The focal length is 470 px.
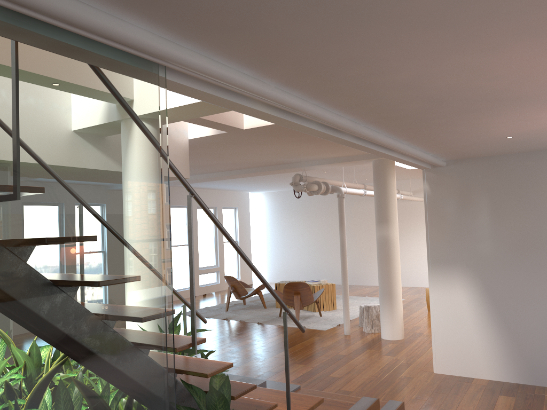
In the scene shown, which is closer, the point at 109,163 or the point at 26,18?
the point at 26,18

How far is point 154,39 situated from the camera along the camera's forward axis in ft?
5.06

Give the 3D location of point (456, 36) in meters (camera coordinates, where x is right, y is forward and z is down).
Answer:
(0.66, 1.71, -0.61)

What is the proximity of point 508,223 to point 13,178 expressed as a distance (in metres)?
4.81

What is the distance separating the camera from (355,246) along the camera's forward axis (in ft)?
43.2

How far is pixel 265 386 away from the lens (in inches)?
160

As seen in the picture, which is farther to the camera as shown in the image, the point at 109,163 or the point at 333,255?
the point at 333,255

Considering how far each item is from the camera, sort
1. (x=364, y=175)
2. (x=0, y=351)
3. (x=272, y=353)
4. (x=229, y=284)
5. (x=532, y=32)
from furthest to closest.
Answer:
(x=364, y=175), (x=229, y=284), (x=272, y=353), (x=532, y=32), (x=0, y=351)

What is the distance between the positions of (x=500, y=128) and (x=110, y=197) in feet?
9.97

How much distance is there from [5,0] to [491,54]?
1.72m

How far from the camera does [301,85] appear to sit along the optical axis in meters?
2.23

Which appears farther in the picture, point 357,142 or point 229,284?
point 229,284

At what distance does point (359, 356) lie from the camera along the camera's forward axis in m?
6.04

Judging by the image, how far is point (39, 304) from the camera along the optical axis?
1266 mm

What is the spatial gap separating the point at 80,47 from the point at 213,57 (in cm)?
54

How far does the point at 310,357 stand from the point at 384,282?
1622 millimetres

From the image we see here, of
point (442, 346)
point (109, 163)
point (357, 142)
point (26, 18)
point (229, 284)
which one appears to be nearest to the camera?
point (26, 18)

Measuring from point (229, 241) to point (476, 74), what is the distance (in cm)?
140

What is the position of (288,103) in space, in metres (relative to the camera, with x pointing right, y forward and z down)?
(0.07, 2.31, -0.49)

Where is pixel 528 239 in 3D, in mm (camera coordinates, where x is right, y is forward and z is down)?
(2582, 4795, 349)

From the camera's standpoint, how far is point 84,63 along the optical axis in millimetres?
1433

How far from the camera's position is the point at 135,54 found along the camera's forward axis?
1573 millimetres

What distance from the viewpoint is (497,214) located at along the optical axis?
195 inches
